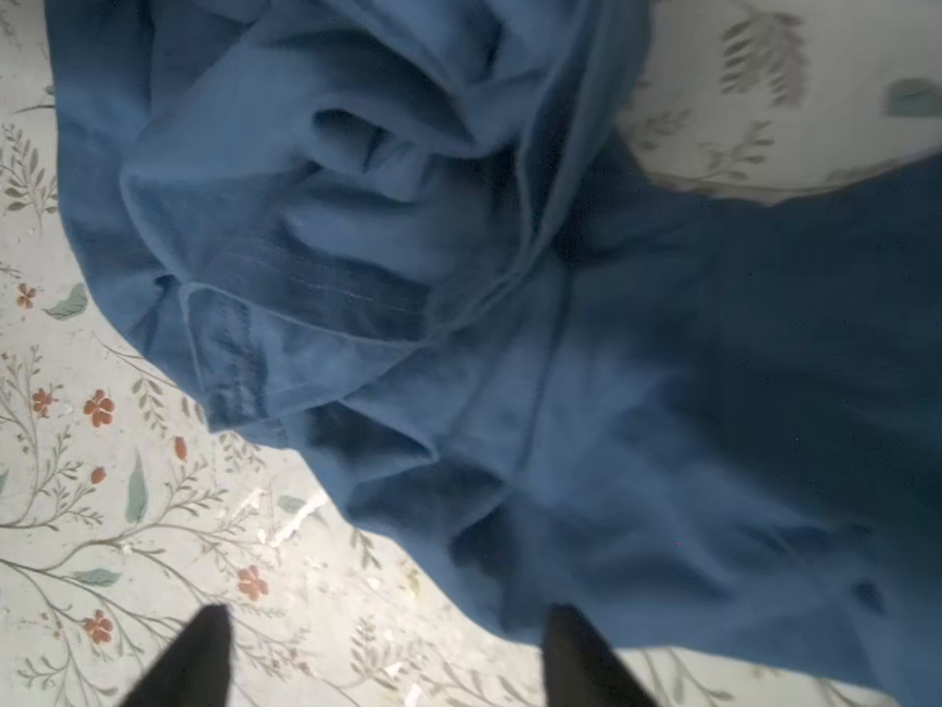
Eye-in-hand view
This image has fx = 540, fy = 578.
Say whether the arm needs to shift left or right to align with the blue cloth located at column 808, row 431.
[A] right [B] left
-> A
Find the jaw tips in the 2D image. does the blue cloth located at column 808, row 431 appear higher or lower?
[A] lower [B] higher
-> B
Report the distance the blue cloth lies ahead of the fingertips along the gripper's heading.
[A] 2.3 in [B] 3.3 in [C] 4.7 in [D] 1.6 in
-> A
